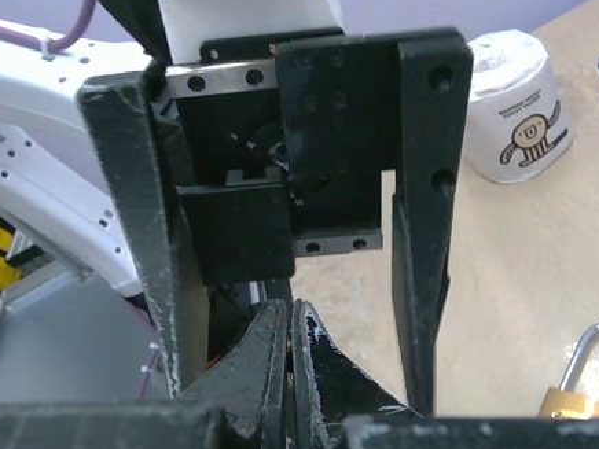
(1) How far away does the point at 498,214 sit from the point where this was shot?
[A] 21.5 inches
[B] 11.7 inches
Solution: A
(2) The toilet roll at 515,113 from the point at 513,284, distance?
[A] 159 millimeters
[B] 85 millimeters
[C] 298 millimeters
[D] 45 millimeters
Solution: A
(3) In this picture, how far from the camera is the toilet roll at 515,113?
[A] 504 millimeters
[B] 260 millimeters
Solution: A
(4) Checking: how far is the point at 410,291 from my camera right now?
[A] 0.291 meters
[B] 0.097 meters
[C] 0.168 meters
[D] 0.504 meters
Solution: C
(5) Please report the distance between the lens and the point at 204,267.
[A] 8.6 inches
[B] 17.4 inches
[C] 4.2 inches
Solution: A
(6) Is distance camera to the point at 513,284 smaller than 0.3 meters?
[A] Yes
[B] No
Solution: B
